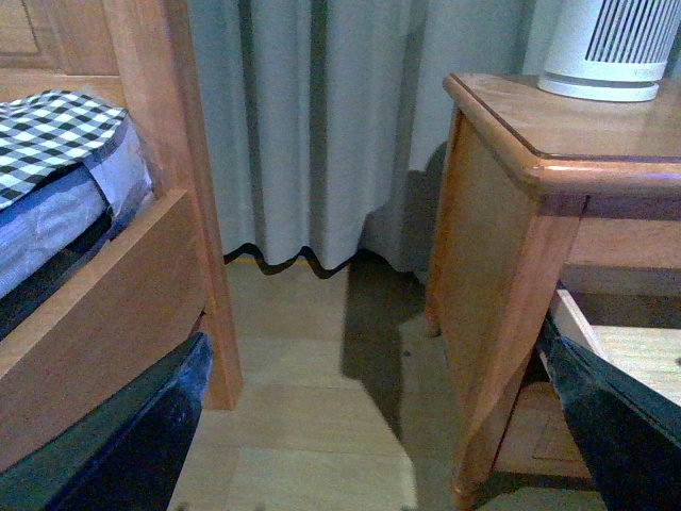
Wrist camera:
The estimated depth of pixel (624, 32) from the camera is 45.9 cm.
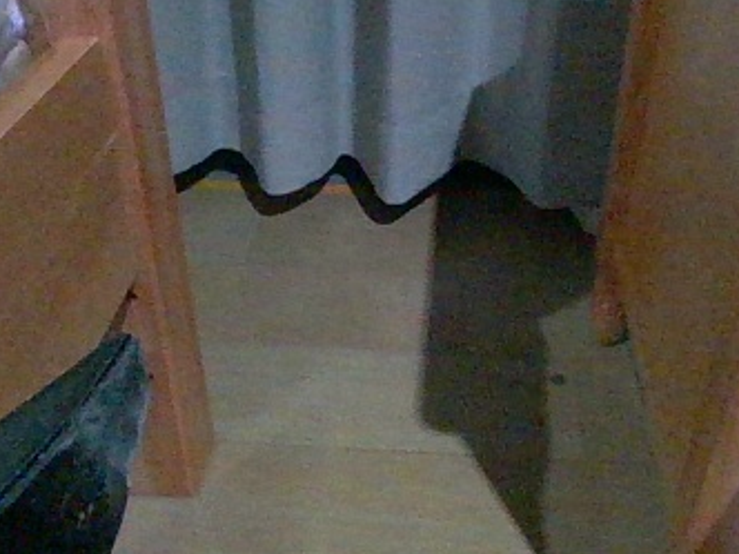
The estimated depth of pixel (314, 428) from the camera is 77.9 cm.
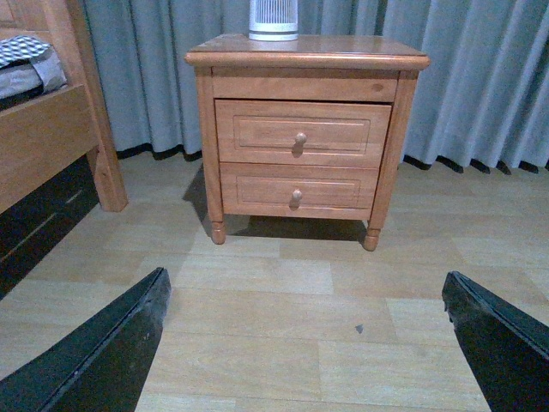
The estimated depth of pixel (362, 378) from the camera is 60.7 cm.
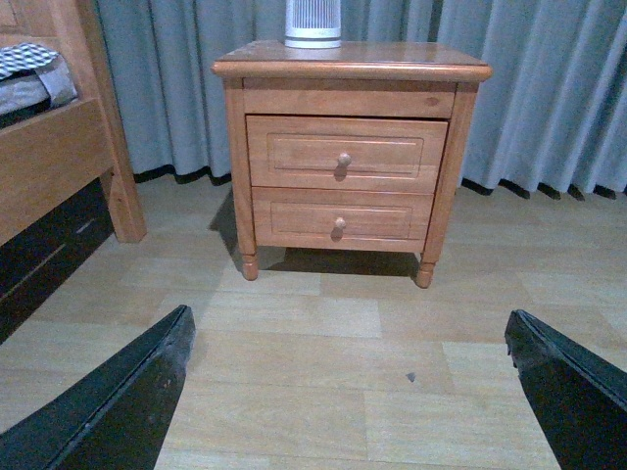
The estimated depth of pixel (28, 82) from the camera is 70.1 cm.
